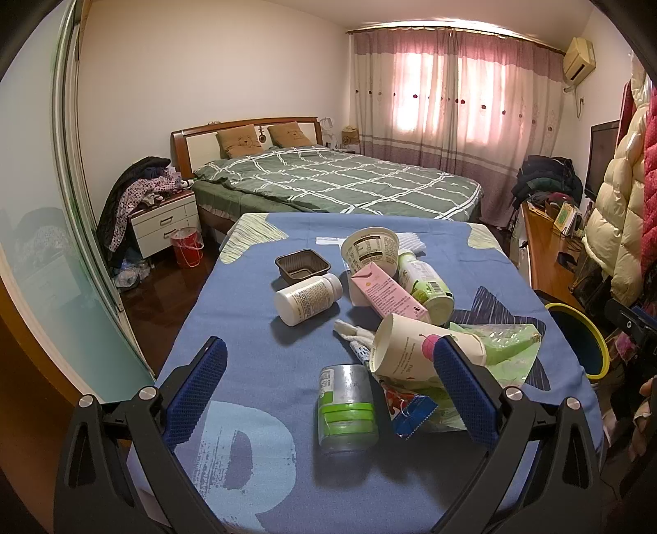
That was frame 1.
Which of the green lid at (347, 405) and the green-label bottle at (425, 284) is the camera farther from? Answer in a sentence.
The more distant is the green-label bottle.
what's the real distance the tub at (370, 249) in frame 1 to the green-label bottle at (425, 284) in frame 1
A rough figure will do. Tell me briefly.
About 92 mm, straight-line.
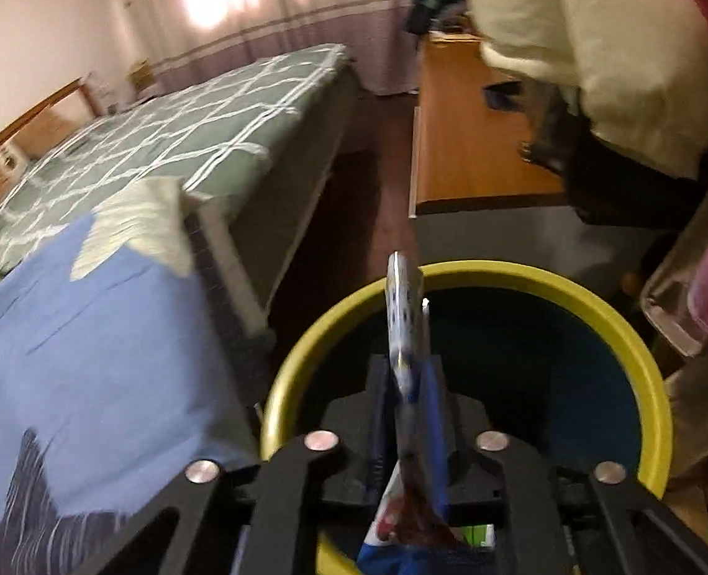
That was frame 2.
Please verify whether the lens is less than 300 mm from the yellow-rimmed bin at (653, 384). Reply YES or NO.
YES.
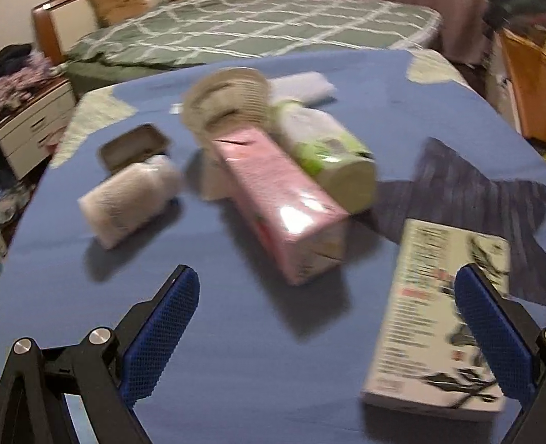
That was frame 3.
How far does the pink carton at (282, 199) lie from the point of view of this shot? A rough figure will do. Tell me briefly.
Close to 190 mm.
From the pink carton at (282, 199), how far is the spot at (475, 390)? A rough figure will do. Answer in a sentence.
It's about 152 mm.
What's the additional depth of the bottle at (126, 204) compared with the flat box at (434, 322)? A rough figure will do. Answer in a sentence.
It's 83 mm deeper.
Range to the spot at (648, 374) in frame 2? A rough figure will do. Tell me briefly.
Maybe 166 mm.
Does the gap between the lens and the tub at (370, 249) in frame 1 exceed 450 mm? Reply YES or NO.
NO.
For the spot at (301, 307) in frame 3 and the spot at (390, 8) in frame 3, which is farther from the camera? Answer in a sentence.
I'd go with the spot at (390, 8) in frame 3.
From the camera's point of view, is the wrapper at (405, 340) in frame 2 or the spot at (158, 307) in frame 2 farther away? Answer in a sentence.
That would be the spot at (158, 307) in frame 2.
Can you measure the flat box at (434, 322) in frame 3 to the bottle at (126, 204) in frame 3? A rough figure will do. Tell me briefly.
roughly 221 mm
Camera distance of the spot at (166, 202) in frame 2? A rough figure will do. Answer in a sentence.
It's about 345 mm away.
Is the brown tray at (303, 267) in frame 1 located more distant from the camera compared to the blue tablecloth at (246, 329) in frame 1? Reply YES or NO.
YES.
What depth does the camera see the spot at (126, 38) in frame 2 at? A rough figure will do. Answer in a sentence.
It's roughly 2425 mm from the lens.
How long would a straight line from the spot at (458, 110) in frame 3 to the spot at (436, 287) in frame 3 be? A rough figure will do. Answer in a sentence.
I'd say 288 mm.
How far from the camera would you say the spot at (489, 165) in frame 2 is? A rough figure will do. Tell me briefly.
About 586 mm from the camera.
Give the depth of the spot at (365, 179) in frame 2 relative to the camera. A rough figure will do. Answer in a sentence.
I'd estimate 1996 mm.
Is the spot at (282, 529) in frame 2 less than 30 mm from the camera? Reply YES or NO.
NO.
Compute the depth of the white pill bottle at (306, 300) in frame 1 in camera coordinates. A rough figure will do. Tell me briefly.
Roughly 303 mm.
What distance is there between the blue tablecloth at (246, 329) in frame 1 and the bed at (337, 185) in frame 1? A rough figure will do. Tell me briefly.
About 1409 mm apart.
